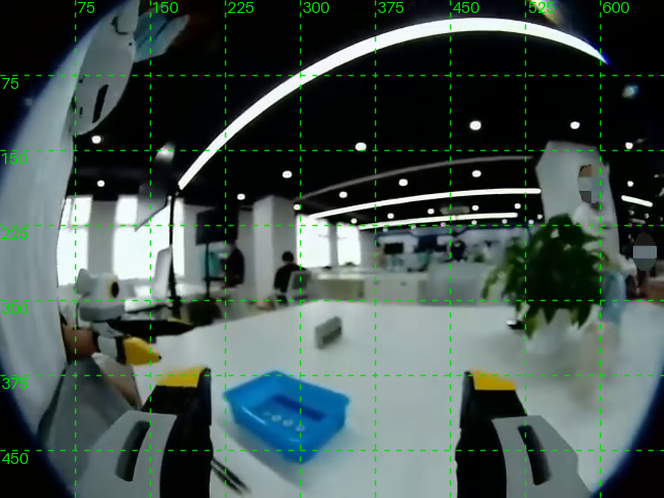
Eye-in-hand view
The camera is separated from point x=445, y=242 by 4.85m.
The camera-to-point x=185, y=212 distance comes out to 3.55m.
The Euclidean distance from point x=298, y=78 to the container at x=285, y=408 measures 1.91m.
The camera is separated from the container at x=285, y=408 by 0.32m.
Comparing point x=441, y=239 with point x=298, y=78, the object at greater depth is point x=441, y=239.
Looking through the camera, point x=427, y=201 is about 4.80m away.
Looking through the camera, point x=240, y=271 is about 2.52m away.
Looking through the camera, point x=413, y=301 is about 2.56m away.
